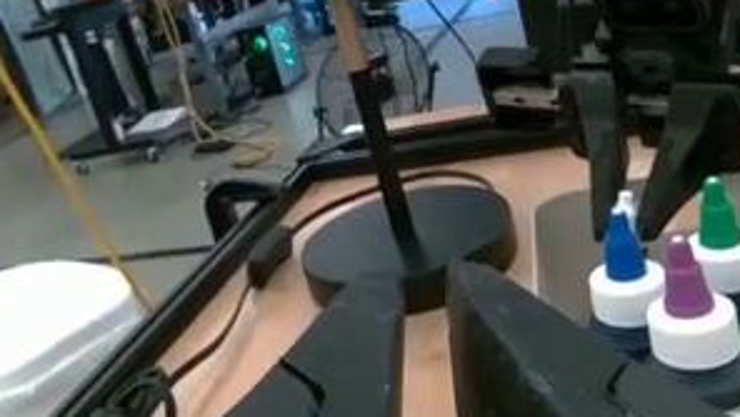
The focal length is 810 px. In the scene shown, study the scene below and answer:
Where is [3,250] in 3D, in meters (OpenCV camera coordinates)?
(-1.553, 0.179, 3.384)

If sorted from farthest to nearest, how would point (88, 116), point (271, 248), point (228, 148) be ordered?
point (88, 116), point (228, 148), point (271, 248)

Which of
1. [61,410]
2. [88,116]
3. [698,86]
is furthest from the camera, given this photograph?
[88,116]

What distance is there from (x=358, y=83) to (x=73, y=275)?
3.274ft

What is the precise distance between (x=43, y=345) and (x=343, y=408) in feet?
3.983

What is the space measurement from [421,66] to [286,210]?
9.286ft

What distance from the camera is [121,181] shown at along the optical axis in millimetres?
3912

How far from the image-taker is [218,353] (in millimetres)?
537

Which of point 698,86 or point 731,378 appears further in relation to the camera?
point 698,86

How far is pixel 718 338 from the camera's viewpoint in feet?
0.864

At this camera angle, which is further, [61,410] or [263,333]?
[263,333]

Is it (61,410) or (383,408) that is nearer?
(383,408)

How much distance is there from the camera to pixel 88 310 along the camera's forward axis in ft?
4.087

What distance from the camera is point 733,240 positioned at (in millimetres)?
300

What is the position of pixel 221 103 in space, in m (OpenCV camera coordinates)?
(-0.787, -0.555, 4.209)

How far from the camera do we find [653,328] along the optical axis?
27.2 cm

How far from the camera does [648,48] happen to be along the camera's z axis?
0.390 m

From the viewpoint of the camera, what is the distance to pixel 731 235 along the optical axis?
0.300 metres

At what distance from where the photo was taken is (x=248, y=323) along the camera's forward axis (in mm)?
563

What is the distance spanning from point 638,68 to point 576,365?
13.55 inches

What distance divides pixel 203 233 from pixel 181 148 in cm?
130.5

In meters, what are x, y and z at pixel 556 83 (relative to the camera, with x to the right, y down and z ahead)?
(0.093, -0.063, 0.405)

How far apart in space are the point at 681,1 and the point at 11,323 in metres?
1.174
